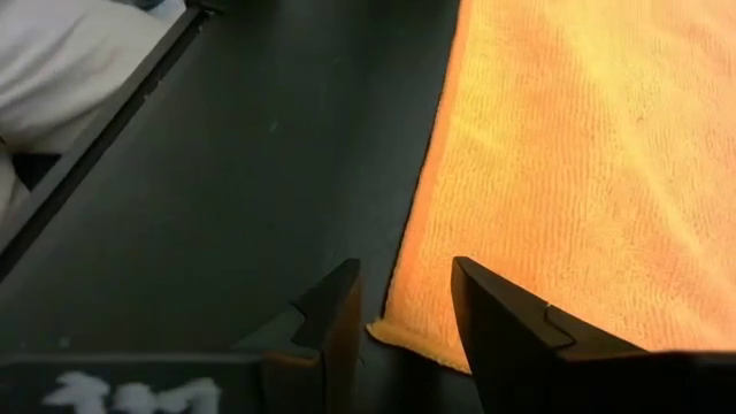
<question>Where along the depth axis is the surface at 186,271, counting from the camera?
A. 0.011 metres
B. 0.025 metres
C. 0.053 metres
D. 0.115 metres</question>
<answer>D</answer>
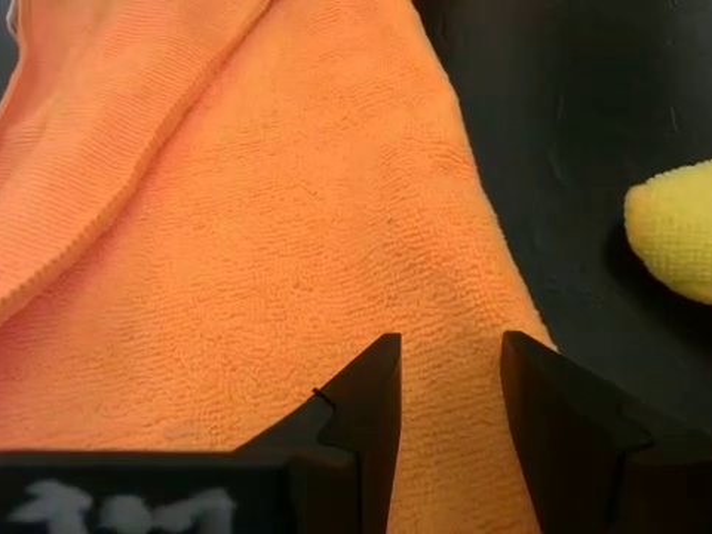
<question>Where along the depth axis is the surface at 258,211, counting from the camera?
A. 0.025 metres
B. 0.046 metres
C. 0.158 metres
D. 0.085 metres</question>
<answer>C</answer>
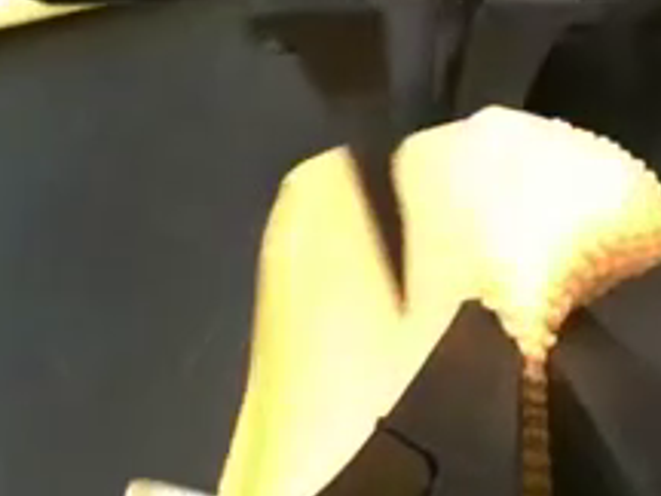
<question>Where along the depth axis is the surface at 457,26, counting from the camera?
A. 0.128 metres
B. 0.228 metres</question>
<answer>B</answer>
